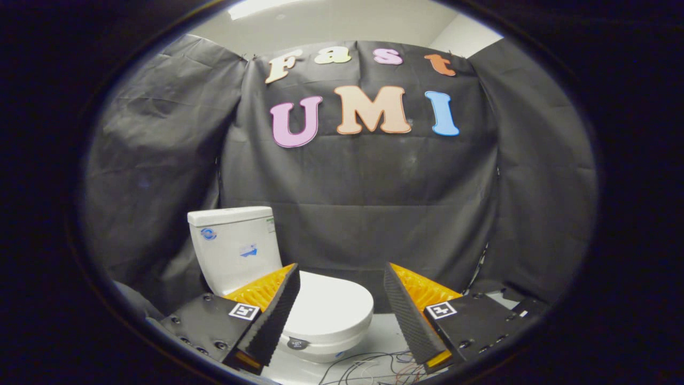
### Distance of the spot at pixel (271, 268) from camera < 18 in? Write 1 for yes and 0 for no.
0

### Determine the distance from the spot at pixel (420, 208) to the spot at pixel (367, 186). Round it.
About 12 in

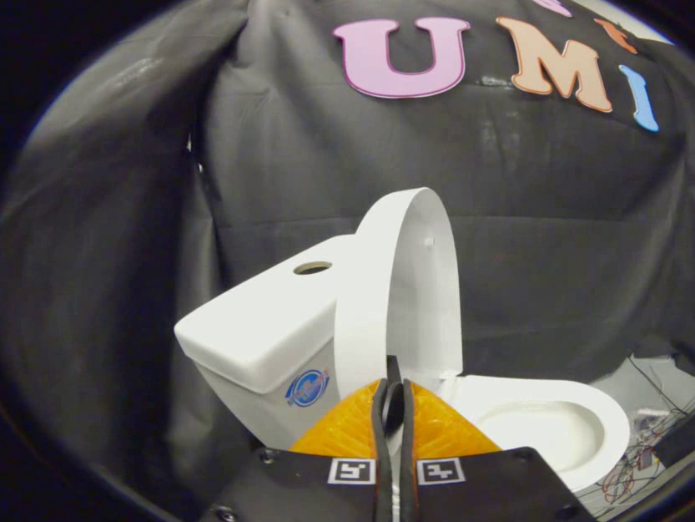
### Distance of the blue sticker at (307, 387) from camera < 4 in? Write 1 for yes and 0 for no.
0

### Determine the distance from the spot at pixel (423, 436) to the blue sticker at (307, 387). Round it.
About 6 in

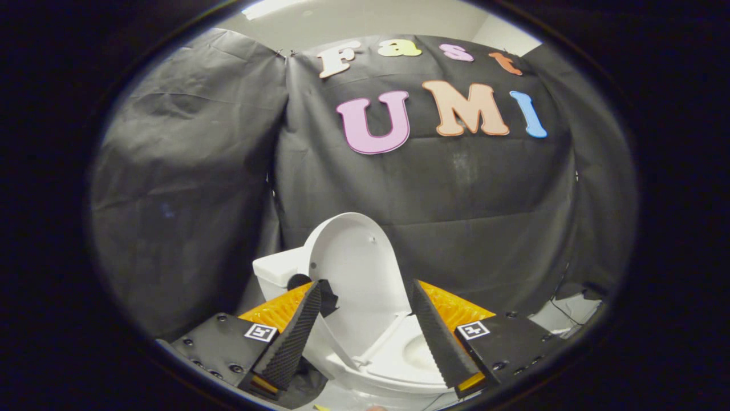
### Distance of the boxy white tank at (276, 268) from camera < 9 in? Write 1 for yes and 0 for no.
0

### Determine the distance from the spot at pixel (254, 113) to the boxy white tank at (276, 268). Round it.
About 29 in

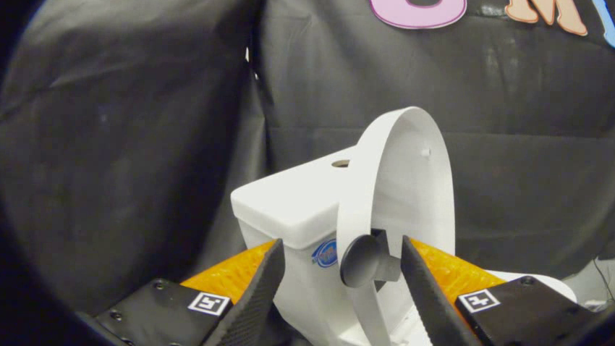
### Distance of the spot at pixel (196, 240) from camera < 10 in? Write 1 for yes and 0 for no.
0

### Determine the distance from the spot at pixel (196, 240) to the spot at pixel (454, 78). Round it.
About 31 in

